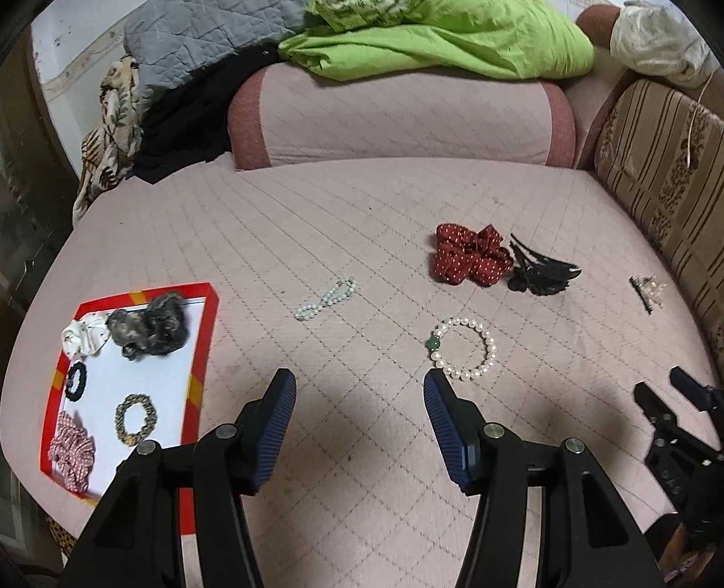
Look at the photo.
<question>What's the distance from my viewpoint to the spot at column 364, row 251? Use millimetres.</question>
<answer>351 millimetres</answer>
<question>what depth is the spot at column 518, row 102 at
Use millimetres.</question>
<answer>443 millimetres</answer>
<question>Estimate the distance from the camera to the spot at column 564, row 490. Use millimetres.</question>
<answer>47 millimetres</answer>
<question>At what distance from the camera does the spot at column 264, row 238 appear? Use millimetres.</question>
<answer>377 millimetres</answer>
